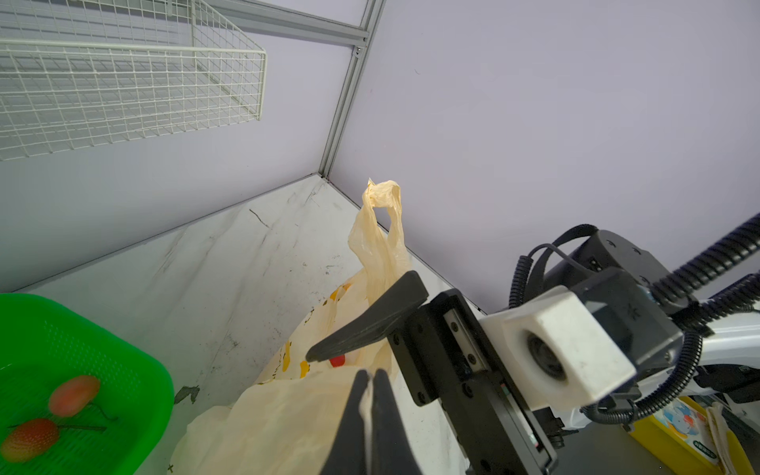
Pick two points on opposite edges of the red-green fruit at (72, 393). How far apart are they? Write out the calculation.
Physical size ≈ 3.6 cm
Opposite edges: (63, 383), (84, 406)
Apparent size = √((84 − 63)² + (406 − 383)²) = 31 px
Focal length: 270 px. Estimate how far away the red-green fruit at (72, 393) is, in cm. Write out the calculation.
Distance = focal length × physical size ÷ apparent size = 270 × 3.6 ÷ 31 = 31.4 cm
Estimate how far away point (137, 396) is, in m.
0.34
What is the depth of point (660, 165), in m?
0.51
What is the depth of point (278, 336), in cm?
50.0
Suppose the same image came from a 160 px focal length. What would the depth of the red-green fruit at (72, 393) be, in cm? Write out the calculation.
Distance = focal length × physical size ÷ apparent size = 160 × 3.6 ÷ 31 = 18.6 cm
